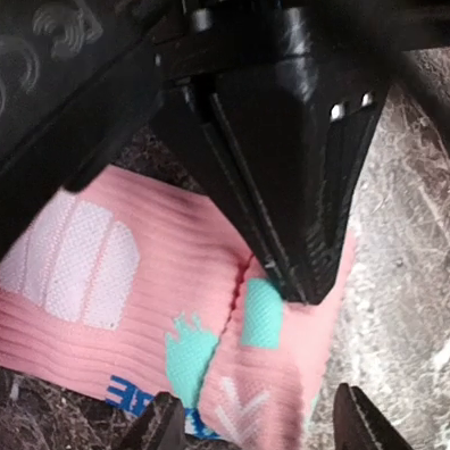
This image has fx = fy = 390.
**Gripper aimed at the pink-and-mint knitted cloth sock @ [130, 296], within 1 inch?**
no

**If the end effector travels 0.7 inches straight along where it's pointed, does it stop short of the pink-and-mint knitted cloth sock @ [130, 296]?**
yes

